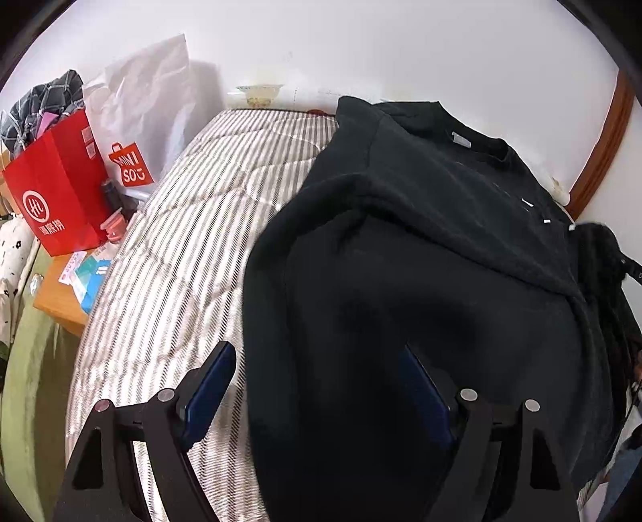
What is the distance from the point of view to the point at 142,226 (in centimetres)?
18.0

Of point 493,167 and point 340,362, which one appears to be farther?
point 493,167

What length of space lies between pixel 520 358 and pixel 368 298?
0.485 feet

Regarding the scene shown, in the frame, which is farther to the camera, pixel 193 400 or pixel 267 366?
pixel 267 366

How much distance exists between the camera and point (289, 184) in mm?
227

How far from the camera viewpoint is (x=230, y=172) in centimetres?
23.2

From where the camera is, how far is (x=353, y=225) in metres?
0.18

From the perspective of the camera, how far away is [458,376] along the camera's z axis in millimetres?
136

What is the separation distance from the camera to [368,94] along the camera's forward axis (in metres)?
0.33

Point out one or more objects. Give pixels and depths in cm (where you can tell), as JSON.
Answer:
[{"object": "red paper bag", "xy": [56, 193]}, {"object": "striped bed cover", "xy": [189, 241], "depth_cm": 17.5}, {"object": "white Miniso bag", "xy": [141, 121], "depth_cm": 25.8}, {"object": "wooden bedside table", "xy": [60, 301]}, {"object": "black sweatshirt", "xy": [421, 249], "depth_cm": 18.6}]

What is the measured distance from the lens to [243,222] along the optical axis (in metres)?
0.19

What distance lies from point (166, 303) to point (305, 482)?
0.449 feet

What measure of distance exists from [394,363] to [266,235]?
114mm

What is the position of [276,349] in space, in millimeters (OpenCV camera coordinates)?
(-21, 40, 128)

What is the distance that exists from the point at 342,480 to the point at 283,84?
487mm

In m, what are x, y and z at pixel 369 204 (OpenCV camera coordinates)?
(0.044, -0.057, 0.191)

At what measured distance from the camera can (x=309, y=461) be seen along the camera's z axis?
10.0 centimetres

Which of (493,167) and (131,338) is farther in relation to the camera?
(493,167)
